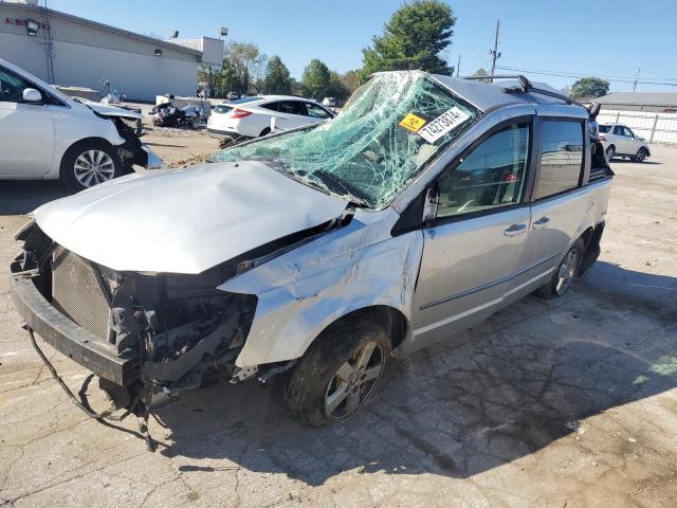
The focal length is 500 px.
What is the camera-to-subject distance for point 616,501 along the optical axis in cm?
260

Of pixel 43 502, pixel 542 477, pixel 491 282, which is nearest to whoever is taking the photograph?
pixel 43 502

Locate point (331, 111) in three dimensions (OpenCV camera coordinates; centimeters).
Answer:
(-21, -425, 1508)

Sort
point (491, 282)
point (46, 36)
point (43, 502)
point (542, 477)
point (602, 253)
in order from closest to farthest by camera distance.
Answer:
point (43, 502)
point (542, 477)
point (491, 282)
point (602, 253)
point (46, 36)

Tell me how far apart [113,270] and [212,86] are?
52.6m

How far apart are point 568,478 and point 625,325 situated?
2626mm

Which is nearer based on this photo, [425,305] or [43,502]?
[43,502]

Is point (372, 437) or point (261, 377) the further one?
point (372, 437)

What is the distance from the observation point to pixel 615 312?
5.08 m

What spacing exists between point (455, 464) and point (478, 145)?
1873 millimetres

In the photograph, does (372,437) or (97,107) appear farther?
(97,107)

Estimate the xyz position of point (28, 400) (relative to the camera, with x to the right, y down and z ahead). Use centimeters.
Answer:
(-177, 84, 289)

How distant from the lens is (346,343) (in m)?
2.64

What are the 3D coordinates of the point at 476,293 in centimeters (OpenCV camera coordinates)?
(94, 27, 342)

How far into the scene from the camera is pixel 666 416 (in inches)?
134

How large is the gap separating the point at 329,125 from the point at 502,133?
135 centimetres

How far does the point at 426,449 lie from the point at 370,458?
0.35 meters

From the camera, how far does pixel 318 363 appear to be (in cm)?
257

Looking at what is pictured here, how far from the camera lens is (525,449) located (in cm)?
292

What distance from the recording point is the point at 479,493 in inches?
100

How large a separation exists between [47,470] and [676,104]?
77179 millimetres

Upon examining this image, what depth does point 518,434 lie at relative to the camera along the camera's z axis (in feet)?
9.98

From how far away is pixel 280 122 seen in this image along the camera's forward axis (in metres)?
13.9
